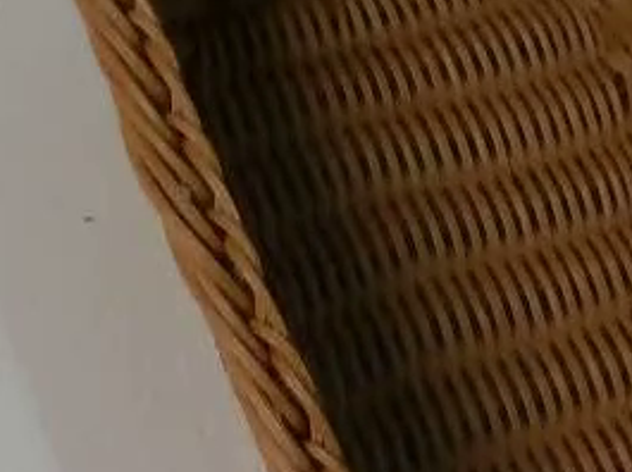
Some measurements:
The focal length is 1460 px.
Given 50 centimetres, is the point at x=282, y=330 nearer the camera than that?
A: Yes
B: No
A
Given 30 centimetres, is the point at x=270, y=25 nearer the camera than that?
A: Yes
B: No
B
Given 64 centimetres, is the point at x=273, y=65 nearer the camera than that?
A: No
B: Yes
B
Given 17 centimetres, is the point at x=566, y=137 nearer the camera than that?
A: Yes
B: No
B
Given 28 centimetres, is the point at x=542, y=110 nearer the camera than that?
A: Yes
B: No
B
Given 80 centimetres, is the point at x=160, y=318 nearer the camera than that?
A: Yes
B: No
A
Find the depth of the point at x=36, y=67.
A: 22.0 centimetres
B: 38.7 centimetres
B
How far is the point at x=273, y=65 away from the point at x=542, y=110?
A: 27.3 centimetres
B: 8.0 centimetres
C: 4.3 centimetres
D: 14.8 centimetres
B
